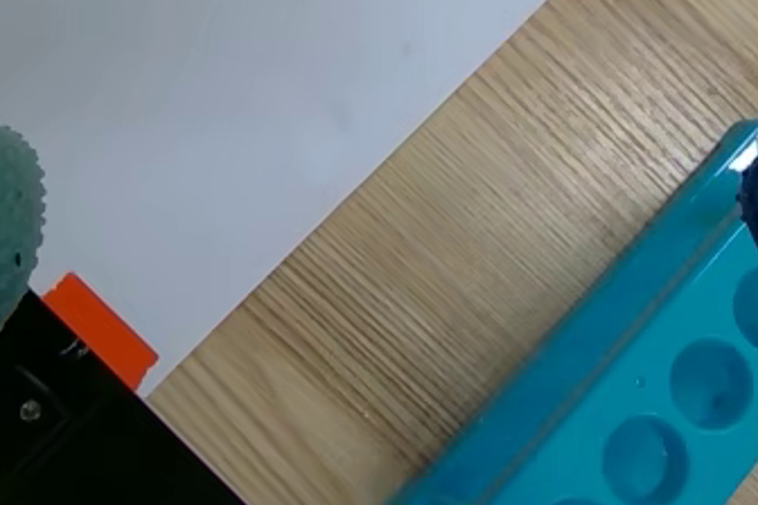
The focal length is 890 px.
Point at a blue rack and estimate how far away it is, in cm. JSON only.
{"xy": [648, 465], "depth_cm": 20.8}
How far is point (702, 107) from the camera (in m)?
0.28
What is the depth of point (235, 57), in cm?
25.8
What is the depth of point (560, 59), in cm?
27.6
